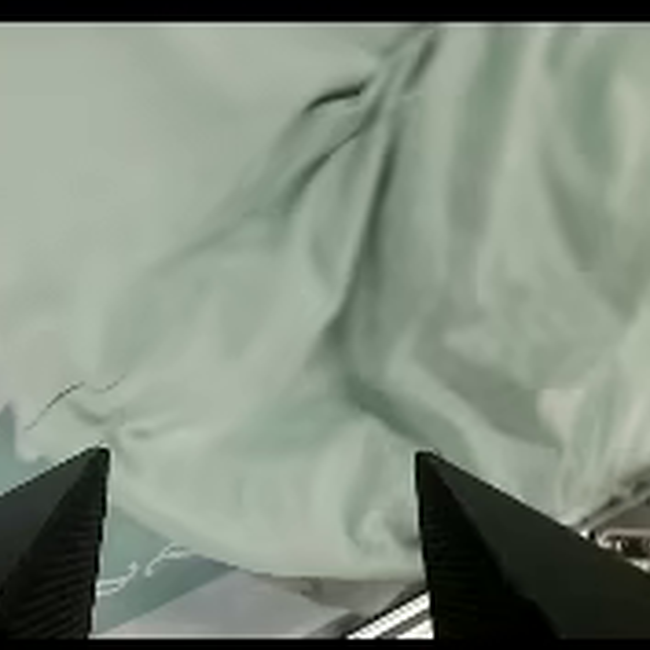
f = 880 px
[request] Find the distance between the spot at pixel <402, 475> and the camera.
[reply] From the lens, the spot at pixel <402, 475> is about 35.7 cm away.
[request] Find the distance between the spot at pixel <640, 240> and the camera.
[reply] From the lens, the spot at pixel <640, 240> is about 41.7 cm away.
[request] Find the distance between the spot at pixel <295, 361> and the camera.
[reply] From the lens, the spot at pixel <295, 361> is about 32.1 cm away.
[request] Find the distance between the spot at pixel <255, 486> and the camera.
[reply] From the lens, the spot at pixel <255, 486> is about 32.4 cm away.
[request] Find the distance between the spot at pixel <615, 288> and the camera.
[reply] From the lens, the spot at pixel <615, 288> is about 41.5 cm away.
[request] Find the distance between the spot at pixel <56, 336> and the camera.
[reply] From the lens, the spot at pixel <56, 336> is about 26.6 cm away.
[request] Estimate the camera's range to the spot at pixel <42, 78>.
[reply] In this image, the depth of the spot at pixel <42, 78> is roughly 24.8 cm.
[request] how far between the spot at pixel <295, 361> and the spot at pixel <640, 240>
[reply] From the spot at pixel <295, 361> to the spot at pixel <640, 240> it is 19.1 cm.
